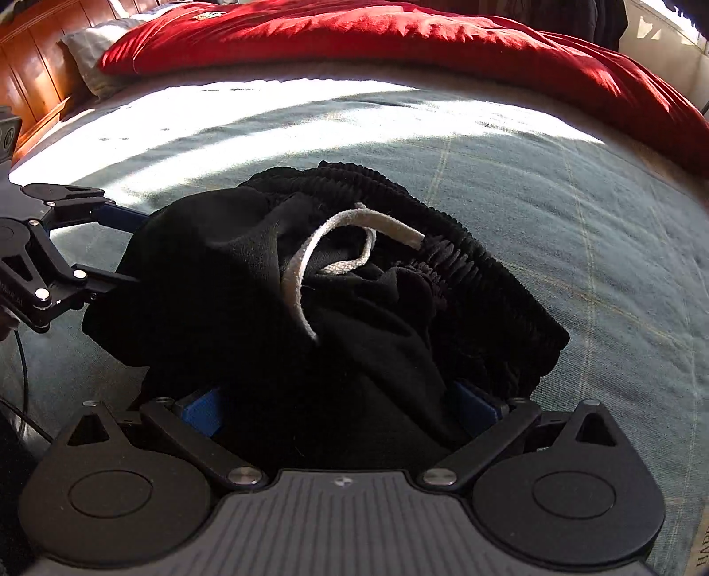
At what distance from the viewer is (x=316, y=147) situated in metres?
0.345

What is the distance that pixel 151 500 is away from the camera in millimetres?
43

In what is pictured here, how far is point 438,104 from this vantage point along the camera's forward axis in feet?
1.344

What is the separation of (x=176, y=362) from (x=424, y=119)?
0.406m

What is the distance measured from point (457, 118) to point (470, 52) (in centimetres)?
22.6

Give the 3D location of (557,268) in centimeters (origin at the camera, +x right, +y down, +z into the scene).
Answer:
(17.7, -3.0, 23.3)

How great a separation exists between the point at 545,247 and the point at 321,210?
0.209 metres

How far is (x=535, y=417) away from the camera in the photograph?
0.237 ft

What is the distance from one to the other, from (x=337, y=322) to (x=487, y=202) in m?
0.239

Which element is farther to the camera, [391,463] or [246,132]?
[246,132]

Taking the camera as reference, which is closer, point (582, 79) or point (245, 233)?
point (245, 233)

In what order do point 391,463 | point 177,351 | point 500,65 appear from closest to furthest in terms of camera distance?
point 391,463 < point 177,351 < point 500,65

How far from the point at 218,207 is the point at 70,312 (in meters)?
0.243

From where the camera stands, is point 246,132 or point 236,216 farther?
point 246,132

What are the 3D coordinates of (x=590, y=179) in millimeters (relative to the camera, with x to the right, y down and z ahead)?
(312, -160, 311)

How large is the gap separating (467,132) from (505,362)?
1.135ft

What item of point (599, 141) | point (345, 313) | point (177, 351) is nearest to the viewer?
point (345, 313)

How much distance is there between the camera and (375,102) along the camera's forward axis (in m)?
0.417

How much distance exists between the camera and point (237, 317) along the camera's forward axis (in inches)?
4.31

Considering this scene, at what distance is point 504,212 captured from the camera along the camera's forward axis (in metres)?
0.270

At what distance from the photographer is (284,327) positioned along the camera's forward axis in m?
0.106

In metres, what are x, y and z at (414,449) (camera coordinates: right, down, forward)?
(0.021, 0.044, 0.092)

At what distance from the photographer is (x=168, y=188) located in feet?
1.076
